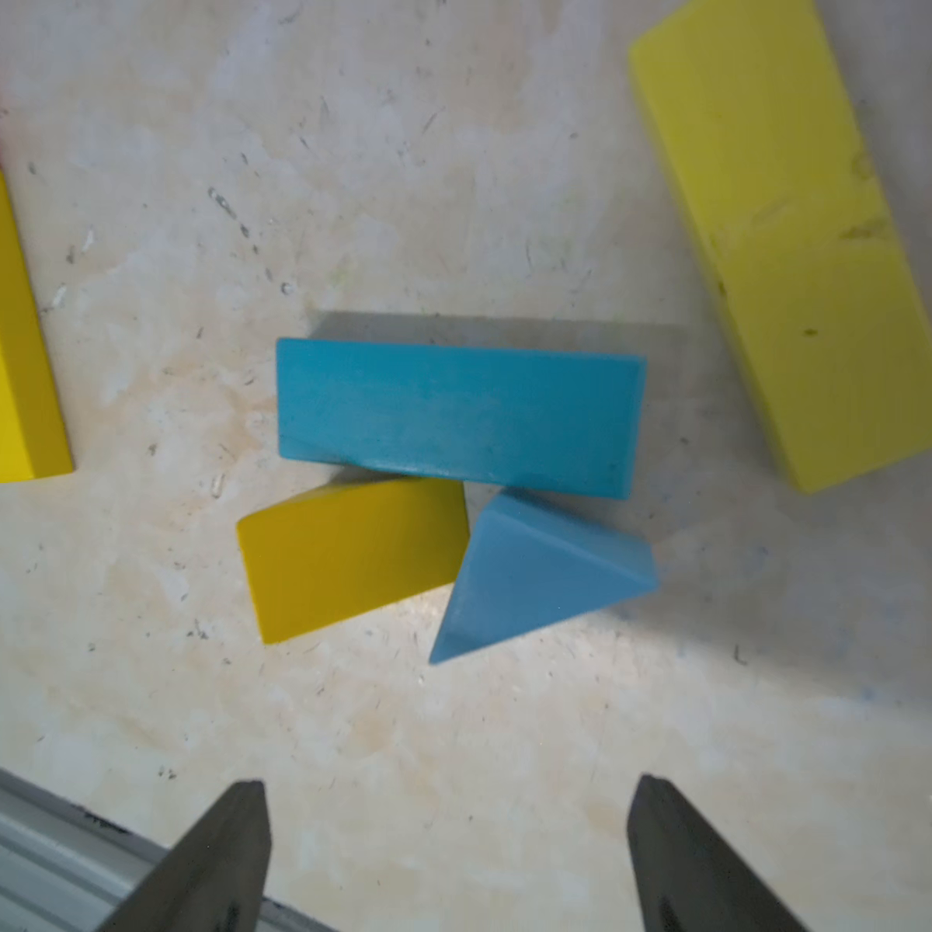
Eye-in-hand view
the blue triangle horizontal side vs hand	Right.
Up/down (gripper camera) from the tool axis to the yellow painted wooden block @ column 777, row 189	Up.
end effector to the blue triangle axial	2.9 cm.
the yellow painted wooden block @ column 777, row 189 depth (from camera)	9.5 cm.
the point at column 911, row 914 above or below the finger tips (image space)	Below.
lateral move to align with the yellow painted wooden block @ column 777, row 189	5.8 cm to the right.
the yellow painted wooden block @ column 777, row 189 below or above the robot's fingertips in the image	Above.
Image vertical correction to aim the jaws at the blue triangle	Up.
